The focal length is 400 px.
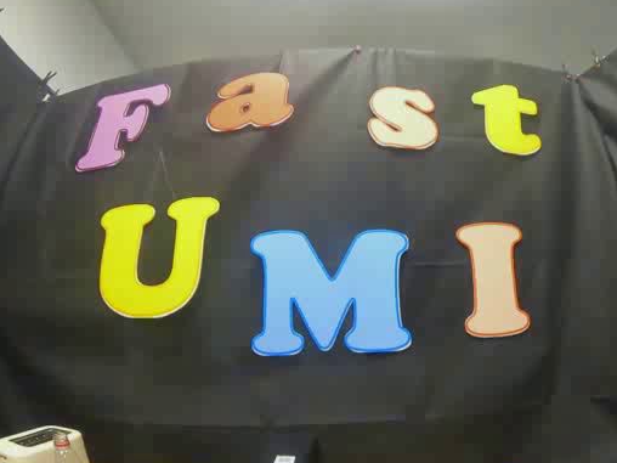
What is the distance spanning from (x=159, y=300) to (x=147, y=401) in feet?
0.908

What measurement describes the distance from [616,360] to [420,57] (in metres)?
1.126

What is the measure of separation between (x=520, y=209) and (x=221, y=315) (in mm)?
775

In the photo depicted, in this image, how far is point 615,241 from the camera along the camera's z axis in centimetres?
76.4

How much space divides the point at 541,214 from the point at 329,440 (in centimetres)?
80.7

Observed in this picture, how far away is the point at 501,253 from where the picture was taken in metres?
0.837

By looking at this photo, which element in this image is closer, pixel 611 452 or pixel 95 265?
pixel 611 452

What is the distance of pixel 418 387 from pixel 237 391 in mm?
408

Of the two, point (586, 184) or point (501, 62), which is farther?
point (501, 62)

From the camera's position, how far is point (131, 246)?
0.928m

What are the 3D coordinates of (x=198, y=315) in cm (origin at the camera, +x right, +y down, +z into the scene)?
(-25.8, 20.5, 85.9)

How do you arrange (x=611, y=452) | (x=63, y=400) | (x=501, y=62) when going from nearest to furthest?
(x=611, y=452) < (x=63, y=400) < (x=501, y=62)

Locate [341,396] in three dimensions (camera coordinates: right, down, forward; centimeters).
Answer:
(6.3, 40.0, 76.7)

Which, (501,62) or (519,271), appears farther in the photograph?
(501,62)

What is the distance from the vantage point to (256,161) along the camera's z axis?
0.976 meters

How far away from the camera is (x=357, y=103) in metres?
1.025

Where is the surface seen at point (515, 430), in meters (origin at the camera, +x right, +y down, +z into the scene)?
(0.463, 0.502, 0.683)

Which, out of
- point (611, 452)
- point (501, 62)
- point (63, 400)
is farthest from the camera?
point (501, 62)

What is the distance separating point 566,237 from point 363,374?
2.092 ft

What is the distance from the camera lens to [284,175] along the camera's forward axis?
95.4 centimetres

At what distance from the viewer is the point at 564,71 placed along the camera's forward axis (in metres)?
1.055

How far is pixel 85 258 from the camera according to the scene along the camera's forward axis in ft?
3.068

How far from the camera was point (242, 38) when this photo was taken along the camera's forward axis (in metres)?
1.360
